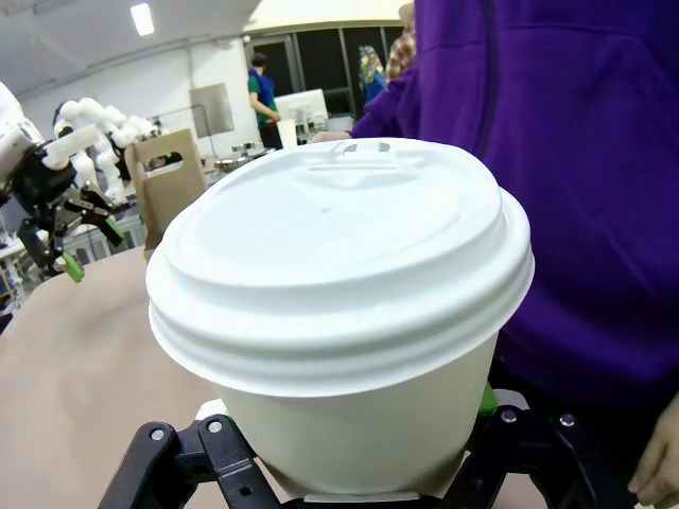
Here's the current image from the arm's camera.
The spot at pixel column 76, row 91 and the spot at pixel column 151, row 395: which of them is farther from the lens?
the spot at pixel column 76, row 91

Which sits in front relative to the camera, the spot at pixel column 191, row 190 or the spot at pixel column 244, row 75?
the spot at pixel column 191, row 190

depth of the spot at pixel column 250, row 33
17.4 feet

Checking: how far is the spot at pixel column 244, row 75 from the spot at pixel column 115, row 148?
12.7 feet

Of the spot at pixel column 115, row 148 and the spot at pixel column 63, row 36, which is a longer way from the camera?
the spot at pixel column 63, row 36

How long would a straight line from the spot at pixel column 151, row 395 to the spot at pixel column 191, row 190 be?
1.0 feet

